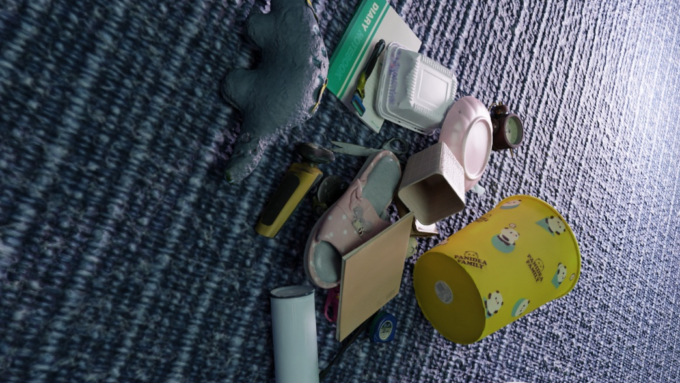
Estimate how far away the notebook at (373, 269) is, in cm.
96.6
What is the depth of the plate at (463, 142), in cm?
114.8
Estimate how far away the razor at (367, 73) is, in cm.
100.1
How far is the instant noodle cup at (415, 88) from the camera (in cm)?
107.5
